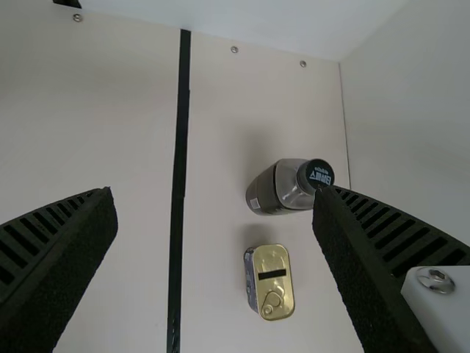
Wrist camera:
Measure the width of the SPAM tin from the image.
=> roughly 65 mm
What is the real-world size of the SPAM tin at its longest?
=> roughly 100 mm
